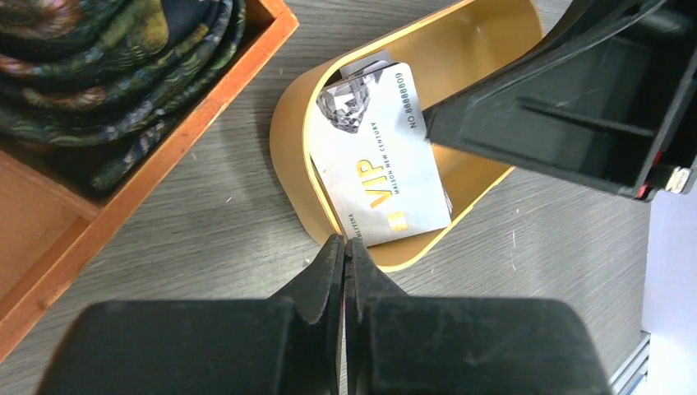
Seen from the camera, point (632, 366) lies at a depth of 54.9 cm.
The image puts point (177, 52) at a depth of 9.8 cm.
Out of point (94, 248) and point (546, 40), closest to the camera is point (94, 248).
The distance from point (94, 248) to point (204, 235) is 6.3 cm.
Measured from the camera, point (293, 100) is 14.5 cm away.
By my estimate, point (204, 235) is 15.8 cm from the camera.
